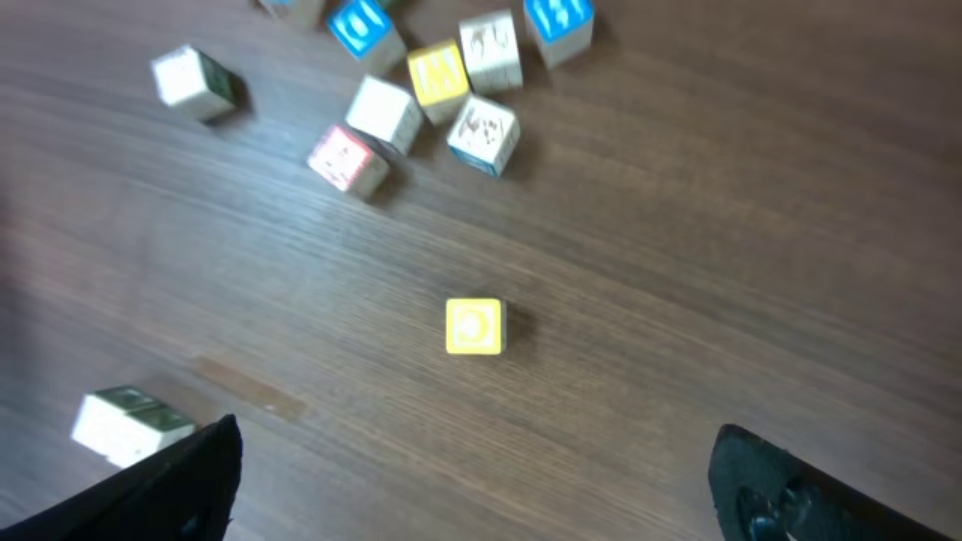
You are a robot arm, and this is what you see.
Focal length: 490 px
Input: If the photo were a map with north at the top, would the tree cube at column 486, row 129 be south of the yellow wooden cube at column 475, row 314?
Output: No
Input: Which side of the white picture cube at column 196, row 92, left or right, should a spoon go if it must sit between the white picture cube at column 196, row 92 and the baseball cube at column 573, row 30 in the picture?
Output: Right
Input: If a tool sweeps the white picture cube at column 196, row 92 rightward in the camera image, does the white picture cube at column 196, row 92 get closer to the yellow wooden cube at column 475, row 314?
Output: Yes
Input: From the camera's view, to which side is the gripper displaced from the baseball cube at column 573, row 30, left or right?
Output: Left
